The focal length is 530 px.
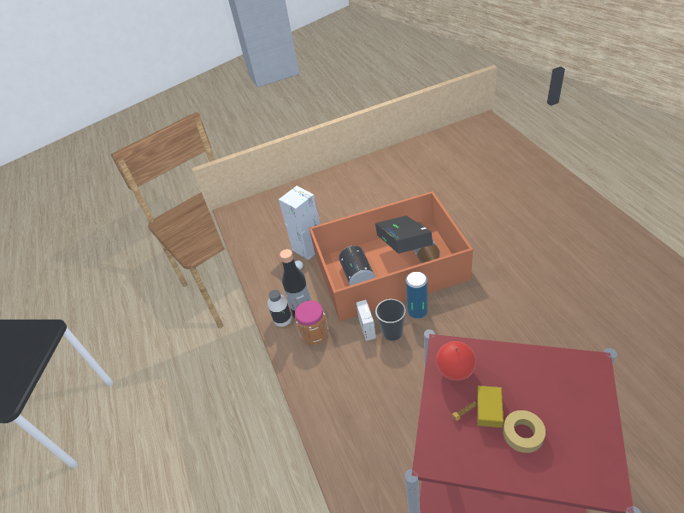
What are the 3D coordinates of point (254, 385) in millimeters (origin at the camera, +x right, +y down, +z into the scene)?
(-389, 571, 2336)

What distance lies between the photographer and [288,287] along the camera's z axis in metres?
1.33

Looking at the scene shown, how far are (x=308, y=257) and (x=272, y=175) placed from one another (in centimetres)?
39.5

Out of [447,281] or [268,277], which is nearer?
[447,281]

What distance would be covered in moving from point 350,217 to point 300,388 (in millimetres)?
507

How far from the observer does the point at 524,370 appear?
0.92 metres

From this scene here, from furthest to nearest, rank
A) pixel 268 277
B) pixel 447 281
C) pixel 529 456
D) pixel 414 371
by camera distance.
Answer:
pixel 268 277 → pixel 447 281 → pixel 414 371 → pixel 529 456

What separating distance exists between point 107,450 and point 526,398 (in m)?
1.94

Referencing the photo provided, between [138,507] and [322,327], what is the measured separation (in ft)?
4.21

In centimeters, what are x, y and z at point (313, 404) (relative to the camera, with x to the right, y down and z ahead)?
(-6.8, 35.2, 125.1)

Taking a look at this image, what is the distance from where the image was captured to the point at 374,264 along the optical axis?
153.3 cm

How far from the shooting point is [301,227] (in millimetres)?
1489

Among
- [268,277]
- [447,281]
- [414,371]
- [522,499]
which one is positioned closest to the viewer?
[522,499]

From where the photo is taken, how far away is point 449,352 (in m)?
0.89

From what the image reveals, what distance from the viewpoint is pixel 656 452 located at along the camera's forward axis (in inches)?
42.51

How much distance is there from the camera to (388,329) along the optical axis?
1.30 meters

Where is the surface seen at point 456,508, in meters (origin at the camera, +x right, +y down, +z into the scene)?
(0.228, 0.498, 1.042)

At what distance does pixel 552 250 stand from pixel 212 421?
154.6 centimetres

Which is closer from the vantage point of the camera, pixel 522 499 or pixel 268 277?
pixel 522 499

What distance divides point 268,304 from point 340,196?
1.791 ft

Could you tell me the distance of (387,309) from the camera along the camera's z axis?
4.404 feet

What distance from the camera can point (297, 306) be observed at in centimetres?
138.6

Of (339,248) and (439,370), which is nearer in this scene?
(439,370)
